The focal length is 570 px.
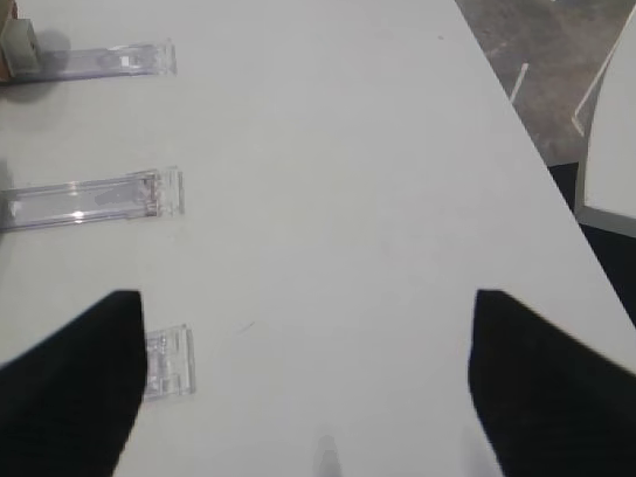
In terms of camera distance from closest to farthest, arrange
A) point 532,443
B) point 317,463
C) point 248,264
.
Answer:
point 532,443 → point 317,463 → point 248,264

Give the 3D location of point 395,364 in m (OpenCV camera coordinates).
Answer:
(0.041, 0.067, 0.308)

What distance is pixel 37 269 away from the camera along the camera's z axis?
31.8cm

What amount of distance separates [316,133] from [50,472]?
13.60 inches

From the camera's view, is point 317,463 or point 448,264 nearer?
point 317,463

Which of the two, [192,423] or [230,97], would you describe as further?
[230,97]

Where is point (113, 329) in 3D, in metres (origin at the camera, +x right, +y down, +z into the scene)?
(-0.037, 0.016, 0.103)

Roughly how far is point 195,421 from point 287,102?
0.242 metres

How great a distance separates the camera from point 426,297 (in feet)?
1.097

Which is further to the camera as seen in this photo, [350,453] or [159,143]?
[159,143]

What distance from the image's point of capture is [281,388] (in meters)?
0.293

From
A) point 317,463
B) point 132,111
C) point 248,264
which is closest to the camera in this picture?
point 317,463

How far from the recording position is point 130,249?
0.333m

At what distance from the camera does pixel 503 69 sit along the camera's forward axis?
1601 millimetres

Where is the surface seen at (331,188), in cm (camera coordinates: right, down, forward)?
(0.9, -3.3, 37.7)

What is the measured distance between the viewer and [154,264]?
0.328 m

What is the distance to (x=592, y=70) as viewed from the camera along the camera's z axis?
1.640 m

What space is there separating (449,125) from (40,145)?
0.942ft

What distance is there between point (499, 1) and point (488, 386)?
75.96 inches

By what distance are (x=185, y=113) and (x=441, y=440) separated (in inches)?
10.75

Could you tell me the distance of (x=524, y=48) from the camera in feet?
5.459

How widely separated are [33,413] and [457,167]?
0.358 m

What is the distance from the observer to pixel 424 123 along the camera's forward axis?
0.423m
